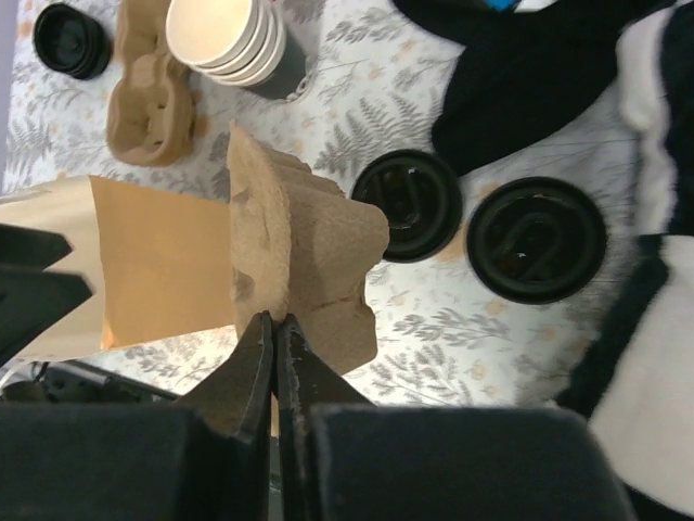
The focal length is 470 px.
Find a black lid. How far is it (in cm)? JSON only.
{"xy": [537, 228], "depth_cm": 31.4}
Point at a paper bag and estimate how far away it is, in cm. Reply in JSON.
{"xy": [148, 236], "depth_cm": 33.7}
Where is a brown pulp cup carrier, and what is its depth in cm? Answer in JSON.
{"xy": [151, 103], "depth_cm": 58.6}
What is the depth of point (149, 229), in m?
0.339
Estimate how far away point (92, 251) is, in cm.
29.6
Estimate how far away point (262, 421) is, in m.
0.067
